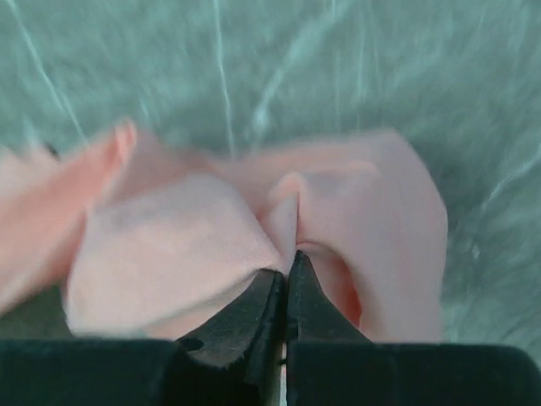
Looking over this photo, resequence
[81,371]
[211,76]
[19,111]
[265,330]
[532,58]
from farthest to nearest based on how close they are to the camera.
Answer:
[19,111], [211,76], [532,58], [265,330], [81,371]

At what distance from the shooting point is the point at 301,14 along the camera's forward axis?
1.110ft

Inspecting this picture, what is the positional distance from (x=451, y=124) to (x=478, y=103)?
0.076 feet

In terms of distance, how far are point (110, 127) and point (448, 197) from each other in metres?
0.28

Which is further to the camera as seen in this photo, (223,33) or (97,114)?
(97,114)

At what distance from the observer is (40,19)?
423 mm

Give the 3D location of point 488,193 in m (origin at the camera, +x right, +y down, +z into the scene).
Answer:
(0.148, -0.007, 0.282)

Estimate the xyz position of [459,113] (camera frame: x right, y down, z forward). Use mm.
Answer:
(132, -62, 293)

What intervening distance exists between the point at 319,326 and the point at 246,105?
282mm

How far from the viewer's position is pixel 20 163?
1.330 ft

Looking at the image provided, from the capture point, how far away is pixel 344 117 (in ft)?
1.05

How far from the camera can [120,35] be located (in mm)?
392

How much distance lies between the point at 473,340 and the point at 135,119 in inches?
12.37

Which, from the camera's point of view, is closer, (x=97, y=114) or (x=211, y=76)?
(x=211, y=76)

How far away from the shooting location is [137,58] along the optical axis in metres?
0.38

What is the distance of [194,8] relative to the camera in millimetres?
370

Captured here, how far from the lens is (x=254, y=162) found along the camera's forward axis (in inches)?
11.64

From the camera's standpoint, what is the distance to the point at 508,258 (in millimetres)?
274

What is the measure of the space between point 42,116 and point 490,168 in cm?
38.4

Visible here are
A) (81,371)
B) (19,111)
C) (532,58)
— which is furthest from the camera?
(19,111)

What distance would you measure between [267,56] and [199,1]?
0.08 metres

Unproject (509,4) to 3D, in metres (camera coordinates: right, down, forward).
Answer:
(0.166, -0.138, 0.289)
